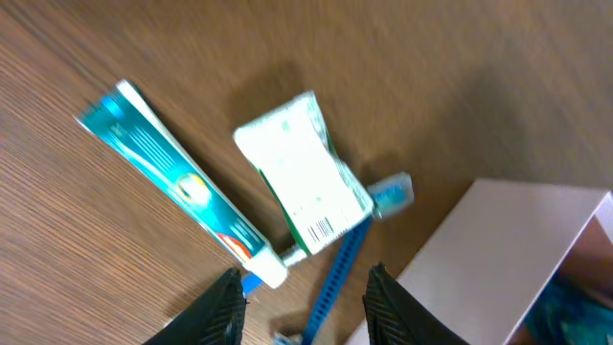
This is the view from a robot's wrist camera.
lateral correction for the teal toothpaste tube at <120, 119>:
left
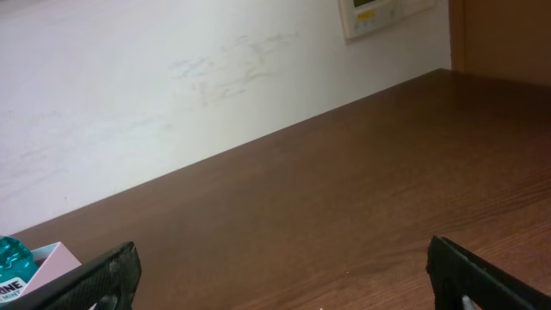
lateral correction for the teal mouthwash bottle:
left
